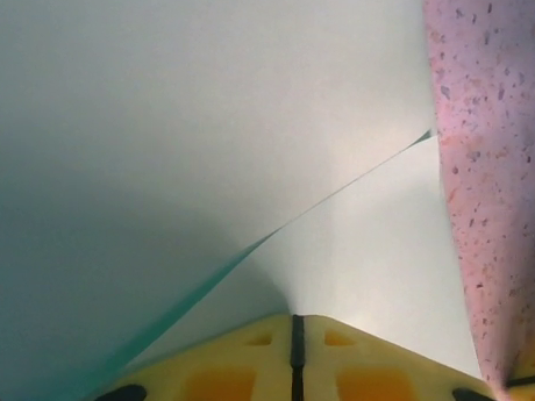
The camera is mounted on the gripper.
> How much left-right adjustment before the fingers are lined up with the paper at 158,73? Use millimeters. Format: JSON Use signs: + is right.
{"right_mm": -22}
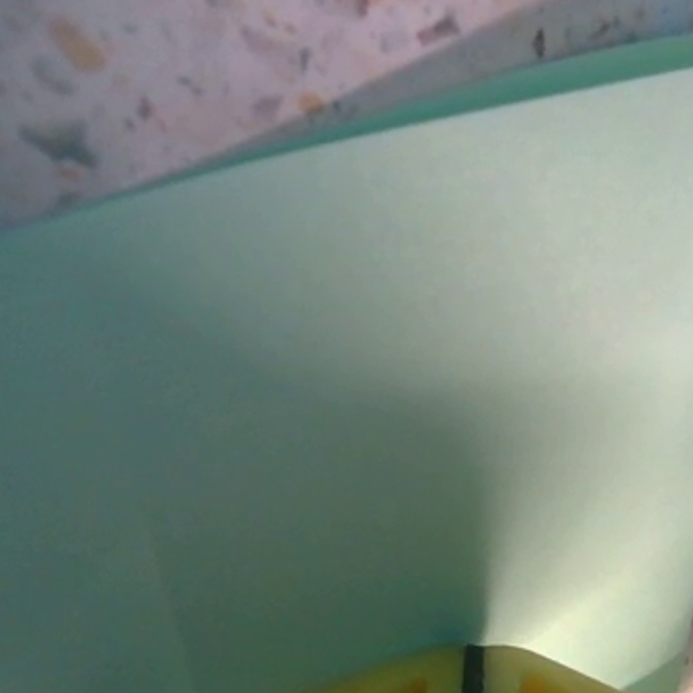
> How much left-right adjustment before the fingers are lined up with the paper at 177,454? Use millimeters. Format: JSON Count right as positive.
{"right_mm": -21}
